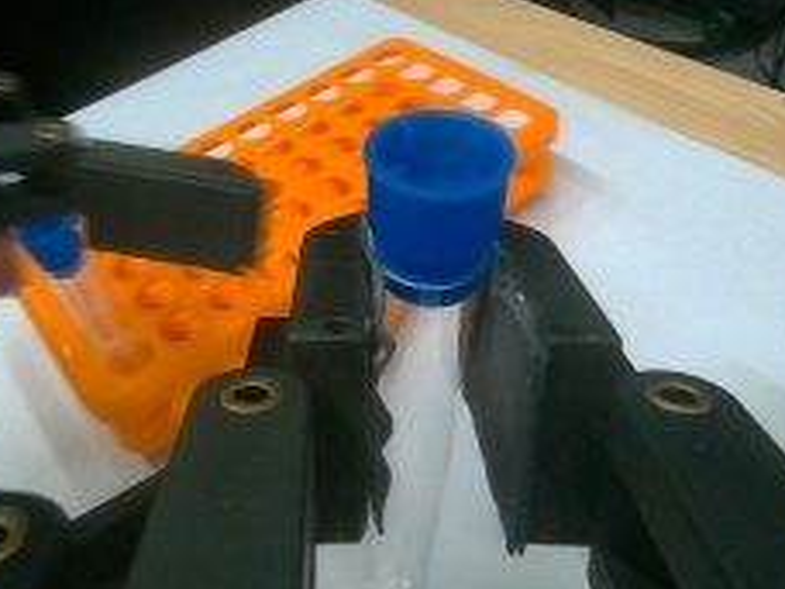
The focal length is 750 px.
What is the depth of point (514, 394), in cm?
7.8
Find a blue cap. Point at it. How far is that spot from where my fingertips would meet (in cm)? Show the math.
Where the fingertips would meet: at (405, 283), depth ≈ 11.2 cm
Blue cap: at (435, 149), depth ≈ 7.0 cm
Forward = object depth − fingertip depth = 7.0 − 11.2 = -4.2 cm
Right of the fingertips ≈ -0.1 cm
Down from the fingertips ≈ -1.5 cm
Total distance = √(forward² + right² + down²) = √((-4.2)² + (-0.1)² + (-1.5)²) = 4.5 cm
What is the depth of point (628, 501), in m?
0.071
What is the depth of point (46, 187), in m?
0.154
